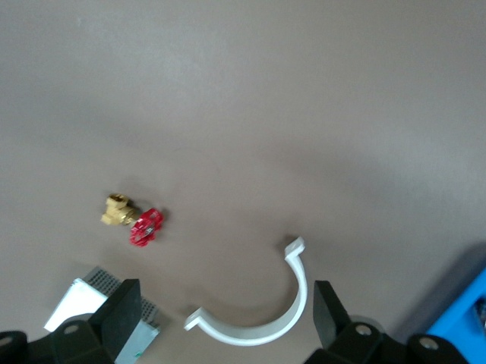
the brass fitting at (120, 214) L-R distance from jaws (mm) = left: 146
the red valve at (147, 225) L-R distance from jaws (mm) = left: 107
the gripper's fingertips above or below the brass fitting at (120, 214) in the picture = below
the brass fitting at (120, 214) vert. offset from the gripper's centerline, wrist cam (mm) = up: 8
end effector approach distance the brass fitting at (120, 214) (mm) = 203
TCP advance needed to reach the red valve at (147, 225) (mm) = 188
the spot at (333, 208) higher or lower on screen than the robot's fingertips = higher
